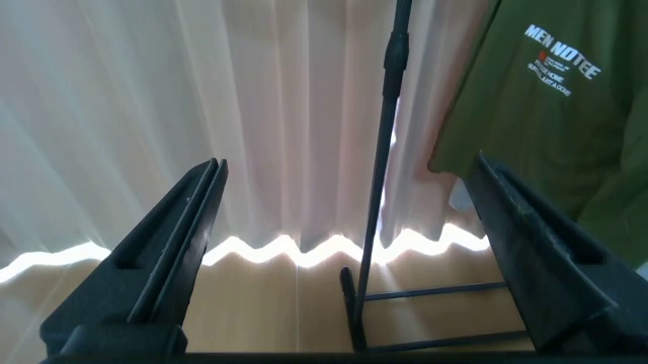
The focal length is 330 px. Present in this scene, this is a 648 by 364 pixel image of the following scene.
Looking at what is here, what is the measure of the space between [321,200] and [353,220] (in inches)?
5.56

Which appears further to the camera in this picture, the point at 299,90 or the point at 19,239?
the point at 19,239

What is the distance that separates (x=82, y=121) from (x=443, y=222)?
42.81 inches

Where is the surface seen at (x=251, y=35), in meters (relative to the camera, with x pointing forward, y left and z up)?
(0.722, 0.154, 0.316)

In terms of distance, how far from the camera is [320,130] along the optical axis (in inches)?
34.95

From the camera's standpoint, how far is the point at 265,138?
0.898m

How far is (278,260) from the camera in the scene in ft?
3.769

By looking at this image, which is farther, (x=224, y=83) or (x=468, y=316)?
(x=468, y=316)

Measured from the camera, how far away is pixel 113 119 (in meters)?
0.806

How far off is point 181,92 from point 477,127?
71.8 cm

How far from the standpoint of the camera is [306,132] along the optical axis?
87.1 cm

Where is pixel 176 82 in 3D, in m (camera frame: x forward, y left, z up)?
(0.775, 0.342, 0.231)

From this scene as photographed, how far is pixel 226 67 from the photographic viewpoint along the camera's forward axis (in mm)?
743

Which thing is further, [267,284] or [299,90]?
[267,284]

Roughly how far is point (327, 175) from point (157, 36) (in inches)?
21.81

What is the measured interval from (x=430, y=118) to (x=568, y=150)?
32.0cm

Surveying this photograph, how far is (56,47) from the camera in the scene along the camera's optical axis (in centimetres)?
69.2

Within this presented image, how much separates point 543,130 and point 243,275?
3.075 ft

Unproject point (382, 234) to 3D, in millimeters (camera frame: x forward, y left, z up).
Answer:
(1110, -203, -182)

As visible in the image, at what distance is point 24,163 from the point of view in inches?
34.65

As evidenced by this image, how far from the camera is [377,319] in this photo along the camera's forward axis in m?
0.986
